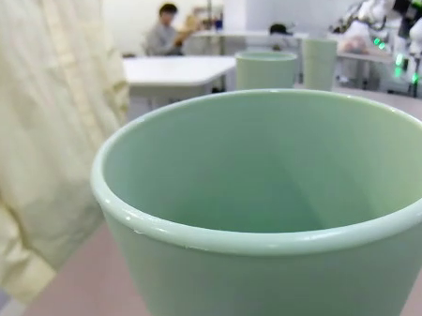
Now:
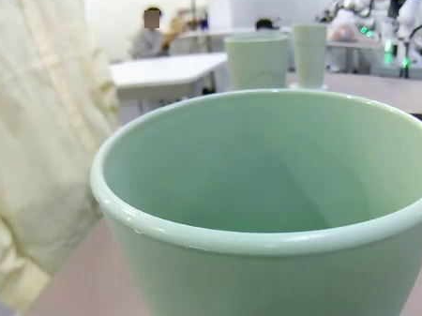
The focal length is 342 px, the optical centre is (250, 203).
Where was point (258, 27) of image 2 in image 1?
[272, 32]
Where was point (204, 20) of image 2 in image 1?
[219, 20]
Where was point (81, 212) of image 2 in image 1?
[87, 209]
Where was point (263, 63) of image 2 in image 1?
[272, 81]
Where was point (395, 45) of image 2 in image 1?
[406, 60]
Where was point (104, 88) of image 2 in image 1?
[117, 87]
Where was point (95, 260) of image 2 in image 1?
[100, 260]
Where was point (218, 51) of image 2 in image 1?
[230, 54]
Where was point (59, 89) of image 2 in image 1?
[73, 88]
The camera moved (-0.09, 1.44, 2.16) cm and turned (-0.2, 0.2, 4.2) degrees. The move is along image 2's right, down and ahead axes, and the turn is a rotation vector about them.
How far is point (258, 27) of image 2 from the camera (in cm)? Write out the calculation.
Same point in image 1: (272, 32)
Lens distortion: too large to triangulate
Depth by eye ~ 275.7 cm
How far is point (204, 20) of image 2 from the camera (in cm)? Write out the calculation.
Same point in image 1: (219, 20)
Lens distortion: too large to triangulate
Depth by eye ~ 338.1 cm
